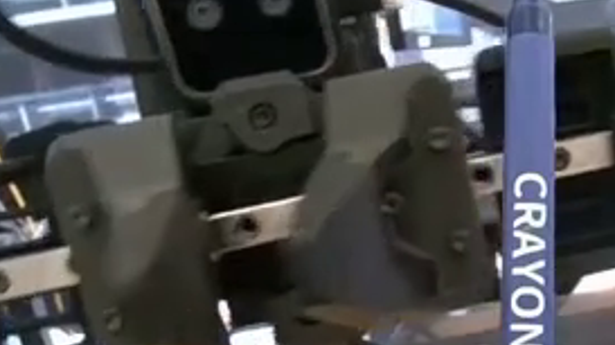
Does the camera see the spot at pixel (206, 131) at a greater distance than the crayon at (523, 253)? Yep
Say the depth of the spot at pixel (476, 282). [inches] About 6.6 in
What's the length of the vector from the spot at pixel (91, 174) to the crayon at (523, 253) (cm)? About 10.7 cm
